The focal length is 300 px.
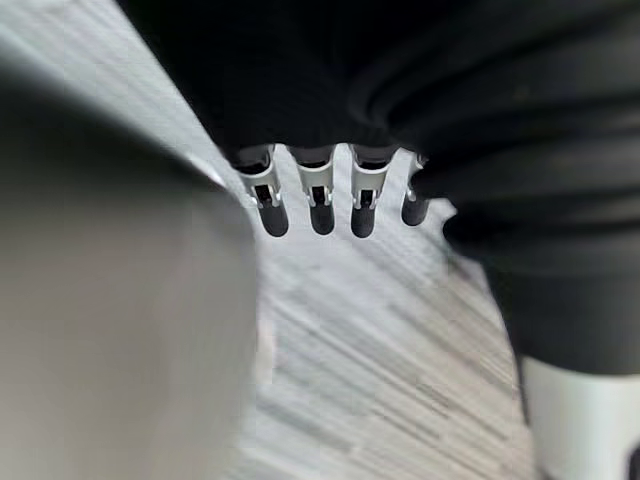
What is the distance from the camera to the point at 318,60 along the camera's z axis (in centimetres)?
6.3

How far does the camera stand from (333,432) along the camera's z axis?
2.055 ft

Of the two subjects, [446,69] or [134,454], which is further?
[134,454]

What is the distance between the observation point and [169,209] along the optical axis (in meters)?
0.111

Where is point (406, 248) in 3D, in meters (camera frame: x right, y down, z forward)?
(0.180, -0.002, 0.694)

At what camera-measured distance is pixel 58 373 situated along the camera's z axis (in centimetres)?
8.5

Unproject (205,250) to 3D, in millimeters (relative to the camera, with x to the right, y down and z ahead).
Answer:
(-49, 0, 121)

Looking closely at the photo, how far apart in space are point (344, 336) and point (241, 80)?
24.07 inches

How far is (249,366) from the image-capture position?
6.06 inches

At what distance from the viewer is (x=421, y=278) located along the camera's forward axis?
0.706 metres

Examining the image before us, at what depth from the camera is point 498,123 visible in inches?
2.11

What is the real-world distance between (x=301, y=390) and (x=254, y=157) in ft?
1.924

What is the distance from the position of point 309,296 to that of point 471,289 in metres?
0.421

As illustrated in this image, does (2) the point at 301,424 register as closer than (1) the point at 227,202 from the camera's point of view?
No

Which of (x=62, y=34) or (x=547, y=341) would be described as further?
(x=62, y=34)

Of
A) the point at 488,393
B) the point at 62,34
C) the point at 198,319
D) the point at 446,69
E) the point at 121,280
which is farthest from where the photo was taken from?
the point at 488,393

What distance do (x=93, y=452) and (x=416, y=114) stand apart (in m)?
0.132

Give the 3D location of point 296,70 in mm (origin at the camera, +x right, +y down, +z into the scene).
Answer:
(-7, -40, 67)

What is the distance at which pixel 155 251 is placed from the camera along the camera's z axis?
0.104 meters

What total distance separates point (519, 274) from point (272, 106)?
0.230 ft

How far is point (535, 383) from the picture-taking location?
0.074 meters

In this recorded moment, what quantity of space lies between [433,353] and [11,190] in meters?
0.765

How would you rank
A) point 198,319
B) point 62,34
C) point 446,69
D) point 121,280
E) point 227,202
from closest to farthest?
1. point 446,69
2. point 121,280
3. point 198,319
4. point 227,202
5. point 62,34
